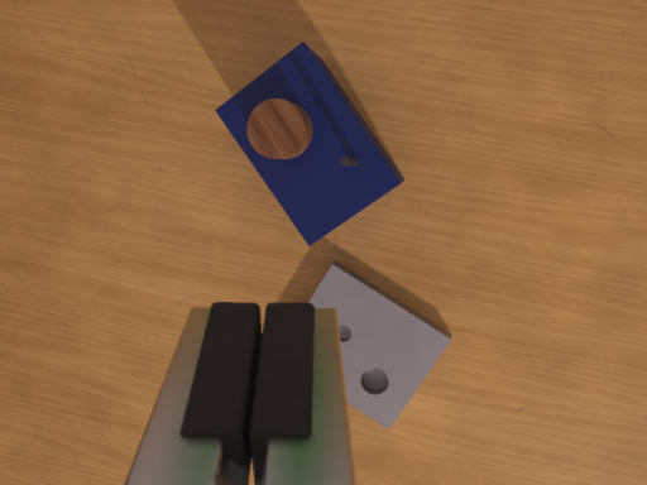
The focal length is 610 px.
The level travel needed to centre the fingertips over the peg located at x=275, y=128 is 6.6 cm.
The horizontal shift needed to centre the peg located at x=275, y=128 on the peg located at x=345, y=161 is 4.1 cm.
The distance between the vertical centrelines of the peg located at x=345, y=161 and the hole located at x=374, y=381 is 13.8 cm.
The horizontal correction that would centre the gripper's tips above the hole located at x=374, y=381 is 11.0 cm.
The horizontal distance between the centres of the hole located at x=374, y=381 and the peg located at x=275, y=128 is 16.1 cm.
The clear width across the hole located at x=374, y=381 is 1.8 cm.
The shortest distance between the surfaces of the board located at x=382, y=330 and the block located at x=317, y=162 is 1.7 cm.
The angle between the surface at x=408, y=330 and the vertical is 90°.
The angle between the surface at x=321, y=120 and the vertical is 90°.
